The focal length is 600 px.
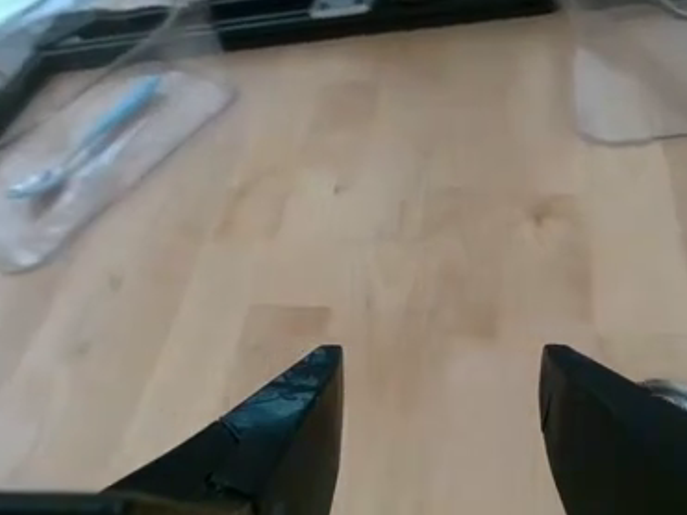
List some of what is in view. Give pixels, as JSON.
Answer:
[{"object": "silver bowl", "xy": [684, 402]}]

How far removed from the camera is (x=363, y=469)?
269 mm

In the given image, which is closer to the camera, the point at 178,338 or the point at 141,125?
the point at 178,338

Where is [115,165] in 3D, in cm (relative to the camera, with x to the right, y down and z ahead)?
(-17.6, -7.1, 47.9)

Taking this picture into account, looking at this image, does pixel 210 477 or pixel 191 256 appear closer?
pixel 210 477

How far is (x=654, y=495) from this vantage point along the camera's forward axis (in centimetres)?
6.6

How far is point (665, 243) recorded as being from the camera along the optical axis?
0.305 meters

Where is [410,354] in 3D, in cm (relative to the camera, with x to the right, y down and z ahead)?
(3.4, 4.9, 30.2)

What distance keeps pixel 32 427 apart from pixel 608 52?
0.440 m

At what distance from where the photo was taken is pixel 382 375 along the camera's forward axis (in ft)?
0.981

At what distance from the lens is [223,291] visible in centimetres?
36.7

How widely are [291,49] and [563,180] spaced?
29.7cm

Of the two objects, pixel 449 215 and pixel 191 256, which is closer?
pixel 449 215

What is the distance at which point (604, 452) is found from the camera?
78mm

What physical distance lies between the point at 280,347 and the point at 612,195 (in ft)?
0.678

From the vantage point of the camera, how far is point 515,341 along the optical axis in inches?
11.45

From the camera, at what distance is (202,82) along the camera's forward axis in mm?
499

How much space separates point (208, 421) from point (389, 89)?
0.284 metres
